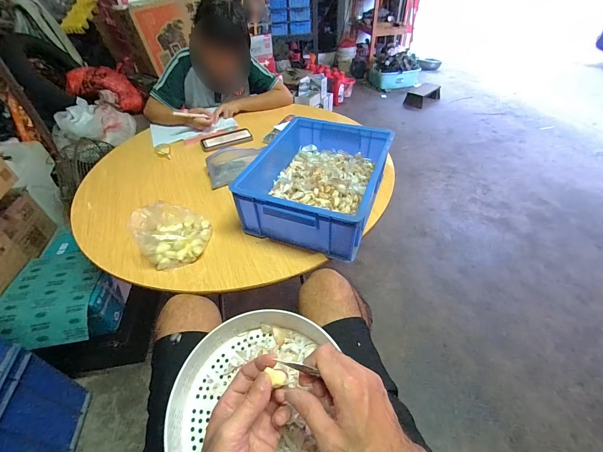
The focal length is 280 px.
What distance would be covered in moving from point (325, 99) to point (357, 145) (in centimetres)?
195.7

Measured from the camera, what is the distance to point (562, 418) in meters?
0.81

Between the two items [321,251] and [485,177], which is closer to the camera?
[321,251]

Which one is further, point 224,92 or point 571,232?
point 571,232

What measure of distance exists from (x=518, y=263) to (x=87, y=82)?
7.144ft

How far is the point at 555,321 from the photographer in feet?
3.40

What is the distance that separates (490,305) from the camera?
107.1cm

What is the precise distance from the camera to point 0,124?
1201 mm

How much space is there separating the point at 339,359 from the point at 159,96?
1.14 meters

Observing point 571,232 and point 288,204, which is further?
point 571,232

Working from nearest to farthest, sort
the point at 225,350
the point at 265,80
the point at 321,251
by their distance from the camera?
1. the point at 225,350
2. the point at 321,251
3. the point at 265,80

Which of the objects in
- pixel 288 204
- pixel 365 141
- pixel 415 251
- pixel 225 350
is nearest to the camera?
pixel 225 350

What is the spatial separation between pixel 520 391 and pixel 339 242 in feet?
2.75

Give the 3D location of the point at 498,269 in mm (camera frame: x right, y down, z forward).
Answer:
(834, 185, 1192)

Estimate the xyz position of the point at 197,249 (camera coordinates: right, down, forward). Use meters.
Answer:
(-0.215, 0.048, 0.584)

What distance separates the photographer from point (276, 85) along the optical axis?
44.18 inches

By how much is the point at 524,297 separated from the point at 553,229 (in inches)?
20.18

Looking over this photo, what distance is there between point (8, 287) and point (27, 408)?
0.32m

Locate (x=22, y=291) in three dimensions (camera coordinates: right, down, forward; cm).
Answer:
(-73.9, 17.3, 74.6)

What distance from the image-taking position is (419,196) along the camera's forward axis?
161.5cm

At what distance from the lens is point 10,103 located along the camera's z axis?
4.004 ft

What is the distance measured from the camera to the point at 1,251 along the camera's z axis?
74.9cm

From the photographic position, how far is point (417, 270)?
118.5cm
